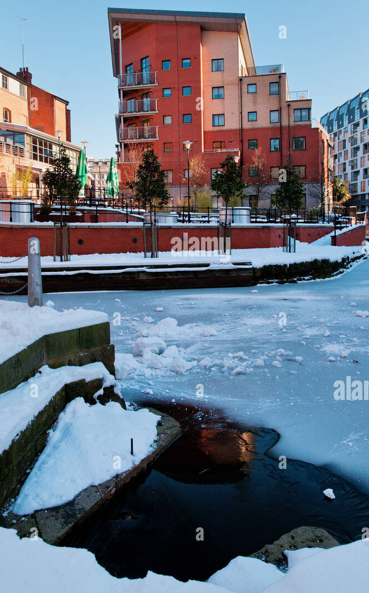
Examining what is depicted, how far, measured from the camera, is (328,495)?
9.99ft

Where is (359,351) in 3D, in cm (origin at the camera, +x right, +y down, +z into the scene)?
(245, 76, 607)

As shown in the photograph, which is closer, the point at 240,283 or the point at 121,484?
the point at 121,484

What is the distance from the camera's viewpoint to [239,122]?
39.1m

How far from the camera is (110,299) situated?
11393 mm

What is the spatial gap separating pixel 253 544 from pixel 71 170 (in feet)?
60.8

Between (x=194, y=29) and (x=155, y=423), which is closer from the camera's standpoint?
(x=155, y=423)

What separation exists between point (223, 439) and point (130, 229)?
15.7 m

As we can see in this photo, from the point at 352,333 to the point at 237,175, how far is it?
15.2 m

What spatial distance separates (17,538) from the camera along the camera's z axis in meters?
2.15

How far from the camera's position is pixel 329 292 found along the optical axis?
40.9ft

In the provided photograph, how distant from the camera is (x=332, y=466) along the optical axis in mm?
3390

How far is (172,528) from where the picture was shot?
2.81 m

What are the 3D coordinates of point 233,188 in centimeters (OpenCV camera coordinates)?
(232, -511, 2041)

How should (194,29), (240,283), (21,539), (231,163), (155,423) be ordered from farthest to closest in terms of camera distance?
(194,29)
(231,163)
(240,283)
(155,423)
(21,539)

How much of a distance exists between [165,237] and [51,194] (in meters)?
5.39

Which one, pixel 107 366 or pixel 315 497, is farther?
pixel 107 366

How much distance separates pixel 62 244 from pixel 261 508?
47.2ft

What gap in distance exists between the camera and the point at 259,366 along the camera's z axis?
5.56 m

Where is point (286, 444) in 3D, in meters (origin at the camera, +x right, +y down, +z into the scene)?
(0.87, 1.26, 3.76)

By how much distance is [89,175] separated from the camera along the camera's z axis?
2412 inches

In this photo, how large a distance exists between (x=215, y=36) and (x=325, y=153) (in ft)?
51.6

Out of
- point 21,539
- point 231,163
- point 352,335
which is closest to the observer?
point 21,539
